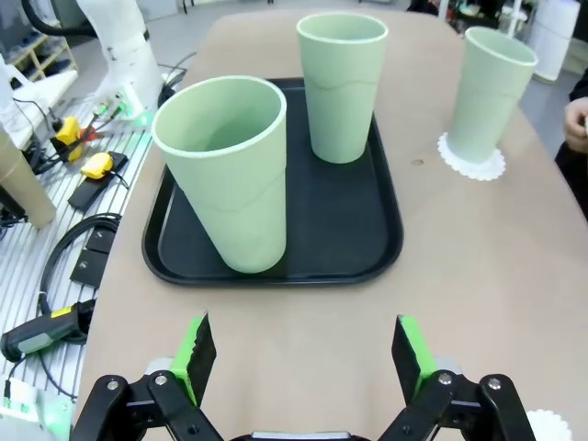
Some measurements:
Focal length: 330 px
- Ranking the spot at pixel (360, 12) and the spot at pixel (37, 198) by distance from the camera, which comes out farther?
Options: the spot at pixel (360, 12) | the spot at pixel (37, 198)
- the spot at pixel (360, 12)
- Compute the depth of the spot at pixel (548, 151) in camera coordinates.
Options: 79.6 centimeters | 160.4 centimeters
- 160.4 centimeters
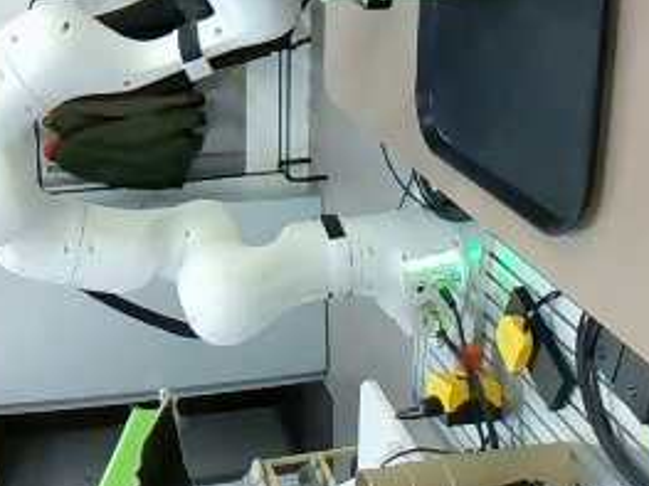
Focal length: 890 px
- Ranking the spot at pixel (497, 415) and the spot at pixel (215, 193) by distance from the camera, which comes out farther?
Options: the spot at pixel (497, 415) | the spot at pixel (215, 193)
- the spot at pixel (215, 193)
- Compute the depth of the spot at pixel (408, 294) in camera coordinates.
Options: 120.1 centimeters | 222.7 centimeters | 64.7 centimeters
- 120.1 centimeters
